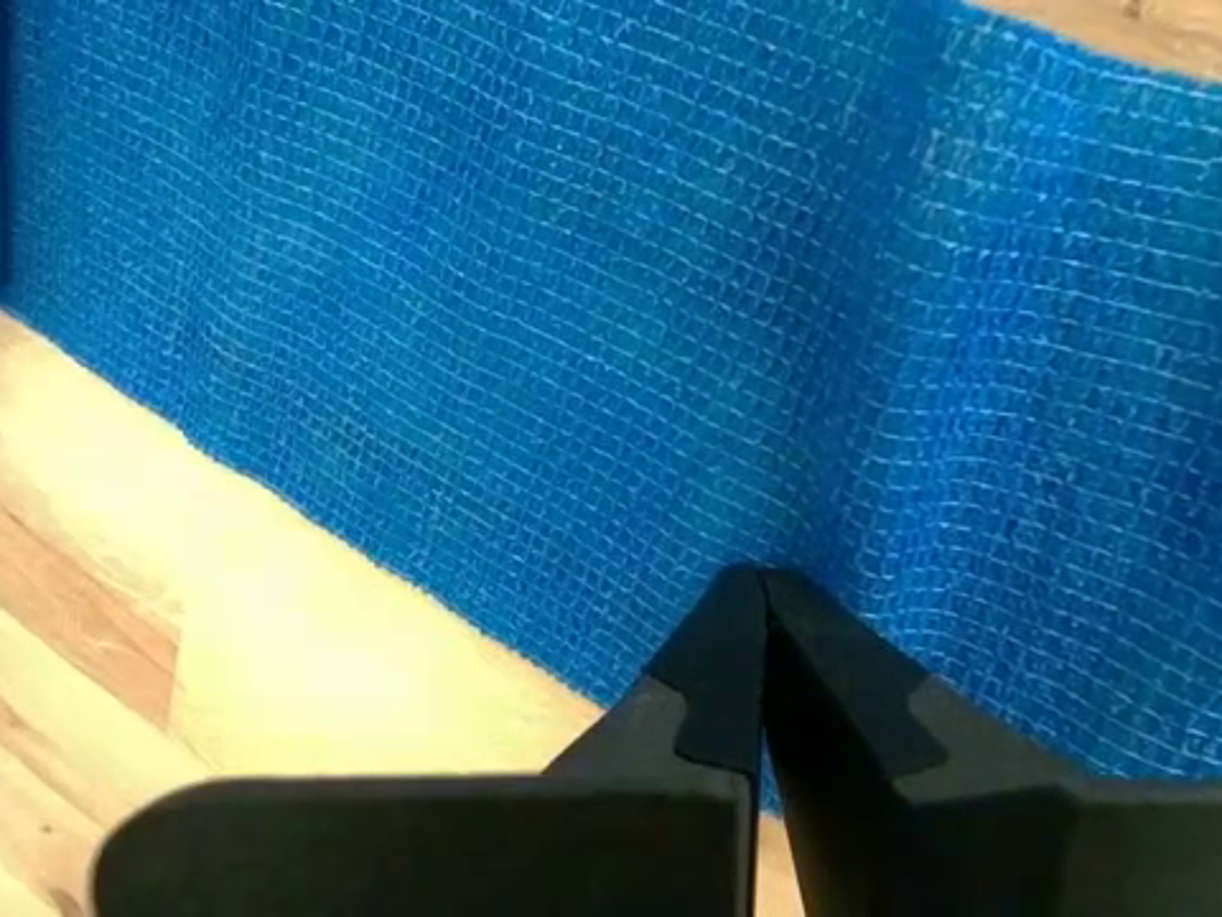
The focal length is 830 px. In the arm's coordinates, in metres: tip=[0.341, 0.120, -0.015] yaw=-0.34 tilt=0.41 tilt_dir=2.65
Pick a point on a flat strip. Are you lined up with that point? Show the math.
Flat strip: pixel (619, 304)
Spot straight below the gripper: (767, 599)
Offset right in the image: about -0.022 m
Offset up in the image: about 0.038 m
Image right, in the arm's axes = (cos(yaw), sin(yaw)) = (cos(-0.34), sin(-0.34)) = (0.943, -0.333)
Image up, in the arm's axes = (-sin(yaw), cos(yaw)) = (0.333, 0.943)
Move = offset right * image right + offset up * image up = -0.022 * (0.943, -0.333) + 0.038 * (0.333, 0.943) = (-0.008, 0.043) m
New position = tip + move = (0.341, 0.120) + (-0.008, 0.043) = (0.333, 0.163) m
Length of the move = sqrt((-0.008)^2 + 0.043^2) = 0.044 m
Lined up (within 0.02 m)? 0.044 >= 0.02, so no
